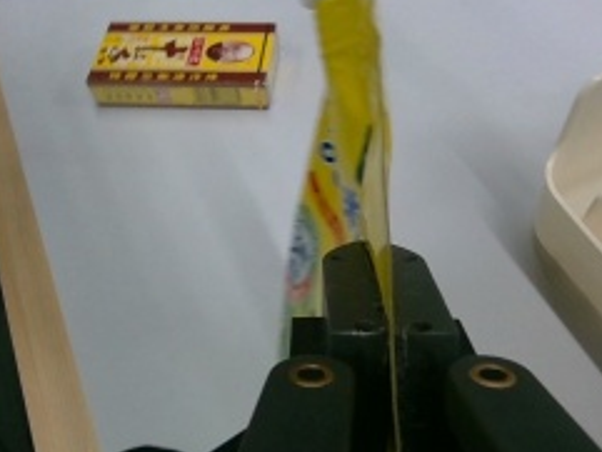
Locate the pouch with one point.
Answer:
(350, 178)

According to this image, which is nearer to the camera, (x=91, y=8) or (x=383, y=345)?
(x=383, y=345)

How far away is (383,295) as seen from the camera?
89mm

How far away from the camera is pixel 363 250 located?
0.403 feet

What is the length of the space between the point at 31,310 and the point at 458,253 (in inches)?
9.52

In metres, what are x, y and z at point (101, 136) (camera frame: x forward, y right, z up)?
(0.367, -0.132, 0.059)

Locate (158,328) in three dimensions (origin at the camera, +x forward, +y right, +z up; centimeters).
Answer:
(28.8, -7.5, -5.5)

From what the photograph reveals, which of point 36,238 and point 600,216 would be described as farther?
point 36,238

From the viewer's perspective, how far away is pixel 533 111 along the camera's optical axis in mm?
344

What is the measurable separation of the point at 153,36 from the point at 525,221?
0.892ft

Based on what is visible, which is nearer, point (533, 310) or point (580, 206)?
point (533, 310)

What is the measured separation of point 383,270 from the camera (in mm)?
93

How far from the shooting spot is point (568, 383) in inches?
9.87

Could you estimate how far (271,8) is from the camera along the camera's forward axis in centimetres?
42.4

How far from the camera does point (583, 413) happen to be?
243 mm

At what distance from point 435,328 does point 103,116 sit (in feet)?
1.139

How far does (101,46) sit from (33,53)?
2.97 inches

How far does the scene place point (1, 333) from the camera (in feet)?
1.331
